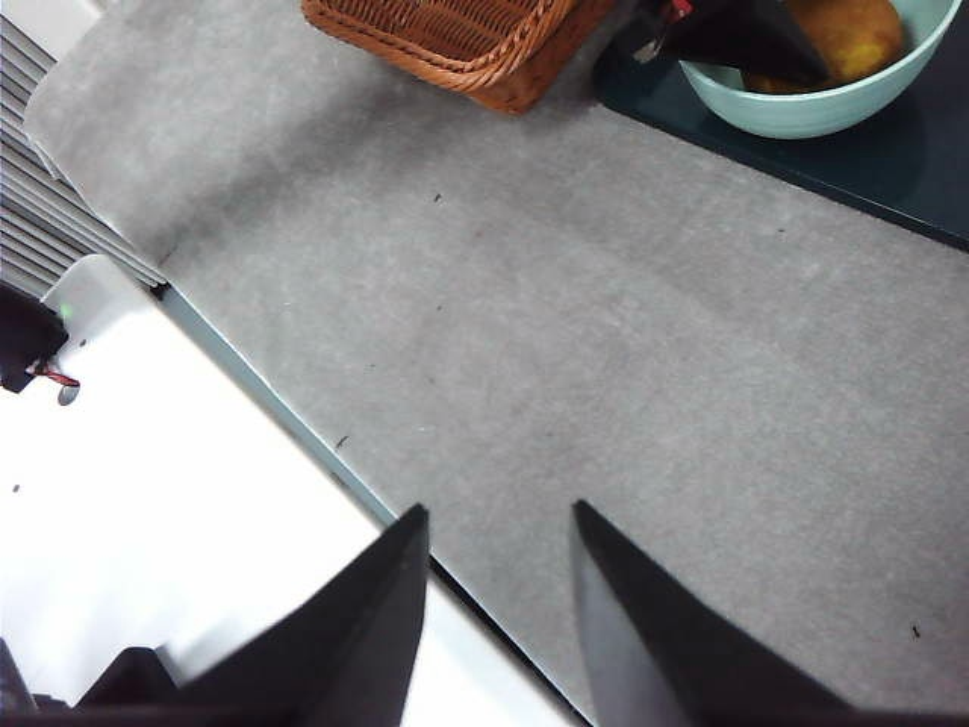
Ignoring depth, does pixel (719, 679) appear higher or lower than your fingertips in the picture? Lower
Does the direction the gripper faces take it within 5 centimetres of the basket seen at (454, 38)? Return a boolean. False
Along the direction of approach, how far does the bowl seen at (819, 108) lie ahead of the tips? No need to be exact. Approximately 20 centimetres
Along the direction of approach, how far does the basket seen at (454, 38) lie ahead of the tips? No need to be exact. Approximately 39 centimetres
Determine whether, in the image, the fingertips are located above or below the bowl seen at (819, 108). Below
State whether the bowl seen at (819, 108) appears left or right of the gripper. Right
